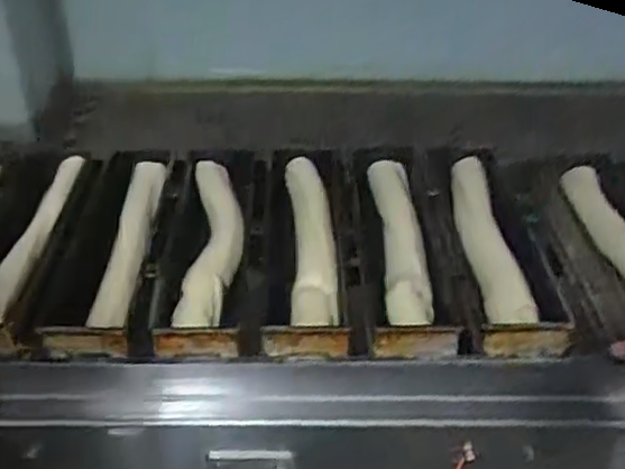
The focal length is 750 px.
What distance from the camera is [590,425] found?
0.751m

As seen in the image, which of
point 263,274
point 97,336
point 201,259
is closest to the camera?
point 97,336

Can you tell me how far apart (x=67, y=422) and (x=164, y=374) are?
0.336ft

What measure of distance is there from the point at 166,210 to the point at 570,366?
50.9cm

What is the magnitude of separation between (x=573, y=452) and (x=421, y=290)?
220 millimetres

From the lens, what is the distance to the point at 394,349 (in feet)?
2.446

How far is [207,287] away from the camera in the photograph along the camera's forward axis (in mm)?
852

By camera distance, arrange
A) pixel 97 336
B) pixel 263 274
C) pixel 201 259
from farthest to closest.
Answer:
pixel 263 274 > pixel 201 259 > pixel 97 336

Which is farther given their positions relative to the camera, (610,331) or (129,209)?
(129,209)

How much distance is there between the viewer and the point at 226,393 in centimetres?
74.5

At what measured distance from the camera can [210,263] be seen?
0.874 metres

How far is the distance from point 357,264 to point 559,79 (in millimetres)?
380

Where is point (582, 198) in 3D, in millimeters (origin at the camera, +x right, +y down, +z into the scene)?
(350, -47, 980)

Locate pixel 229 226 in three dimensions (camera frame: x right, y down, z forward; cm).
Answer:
(-9.8, -1.0, 88.8)

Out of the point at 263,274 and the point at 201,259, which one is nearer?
the point at 201,259

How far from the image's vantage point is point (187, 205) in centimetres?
98.6

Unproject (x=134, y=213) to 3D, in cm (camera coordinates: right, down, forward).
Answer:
(-25.4, -3.0, 106.8)

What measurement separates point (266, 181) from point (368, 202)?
0.196m

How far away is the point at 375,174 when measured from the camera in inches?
42.55

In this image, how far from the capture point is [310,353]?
0.736 m

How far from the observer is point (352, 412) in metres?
0.734

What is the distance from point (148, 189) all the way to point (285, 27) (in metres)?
0.436
